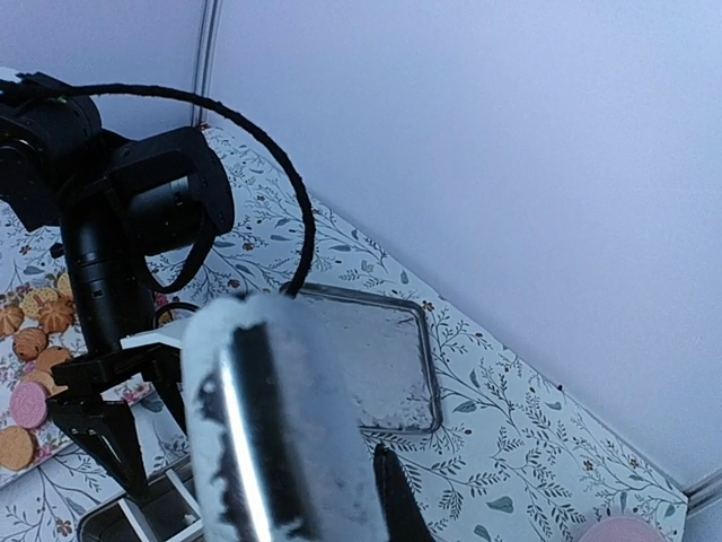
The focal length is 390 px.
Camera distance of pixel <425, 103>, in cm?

approx. 46.5 centimetres

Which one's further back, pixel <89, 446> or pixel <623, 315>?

pixel <623, 315>

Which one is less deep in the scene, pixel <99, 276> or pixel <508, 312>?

pixel <99, 276>

